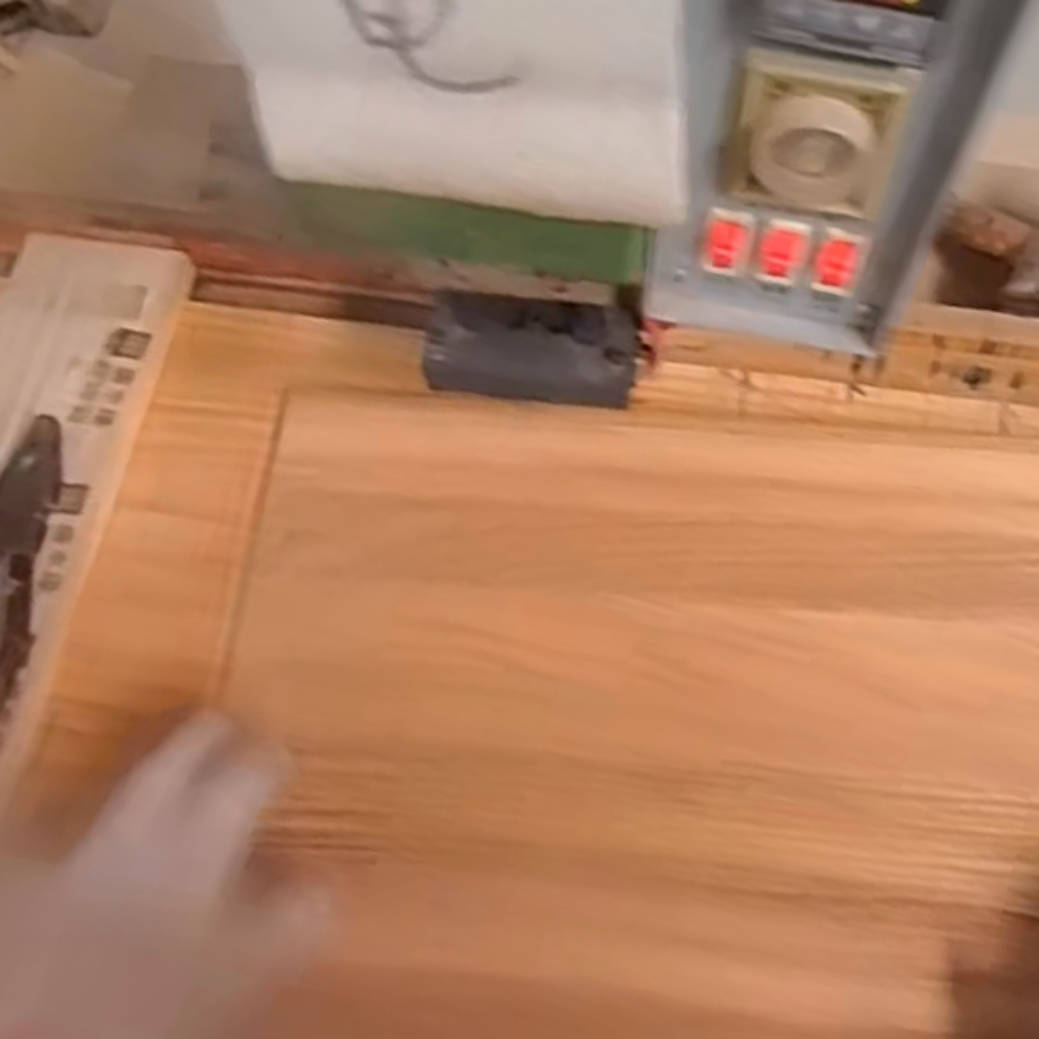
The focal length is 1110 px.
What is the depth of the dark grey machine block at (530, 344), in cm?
51.8
